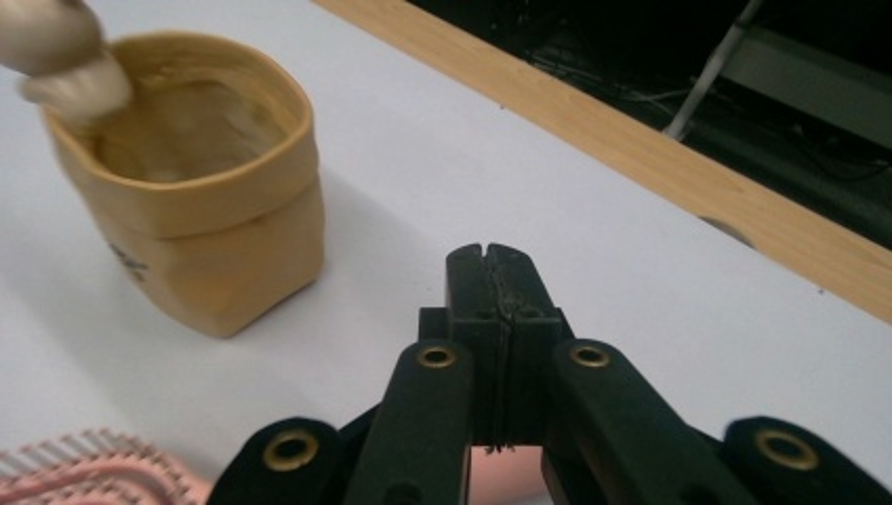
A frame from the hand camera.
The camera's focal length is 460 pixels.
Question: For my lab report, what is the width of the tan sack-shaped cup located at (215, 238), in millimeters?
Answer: About 70 millimeters across.

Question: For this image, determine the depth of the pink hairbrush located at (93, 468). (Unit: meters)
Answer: Roughly 0.13 meters from the viewpoint.

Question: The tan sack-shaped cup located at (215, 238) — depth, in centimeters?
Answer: The tan sack-shaped cup located at (215, 238) sits about 13 centimeters away.

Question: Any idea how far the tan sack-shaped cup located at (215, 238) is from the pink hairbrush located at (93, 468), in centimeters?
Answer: approx 8 centimeters

